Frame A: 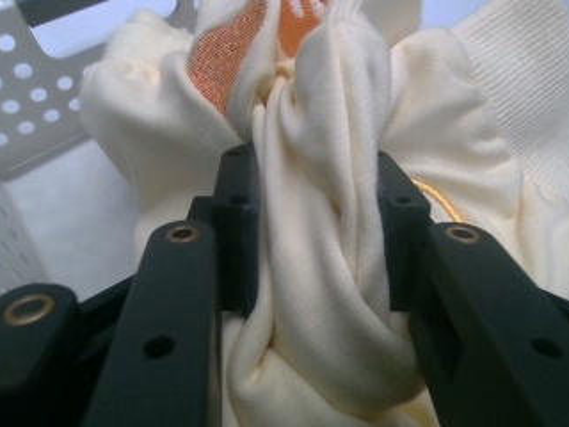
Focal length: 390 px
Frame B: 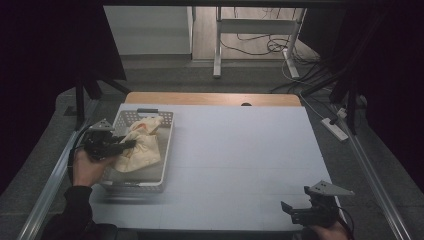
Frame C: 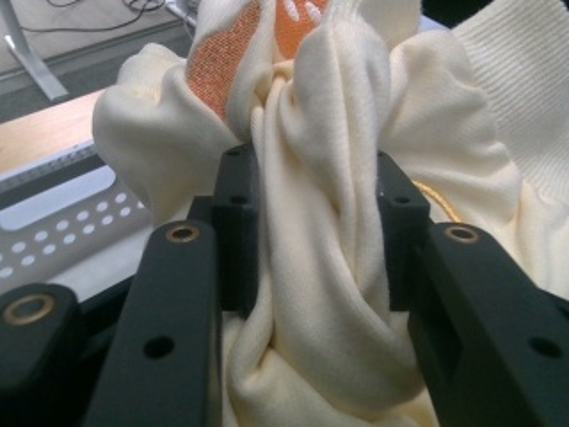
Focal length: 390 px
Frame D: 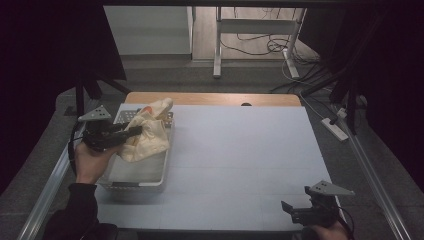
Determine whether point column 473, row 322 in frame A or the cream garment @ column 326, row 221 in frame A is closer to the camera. point column 473, row 322 in frame A
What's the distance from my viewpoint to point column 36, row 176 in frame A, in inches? 8.9
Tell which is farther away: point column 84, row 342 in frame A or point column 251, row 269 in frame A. point column 251, row 269 in frame A
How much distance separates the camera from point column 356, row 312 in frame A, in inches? 3.2
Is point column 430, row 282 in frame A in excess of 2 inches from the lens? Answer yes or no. yes
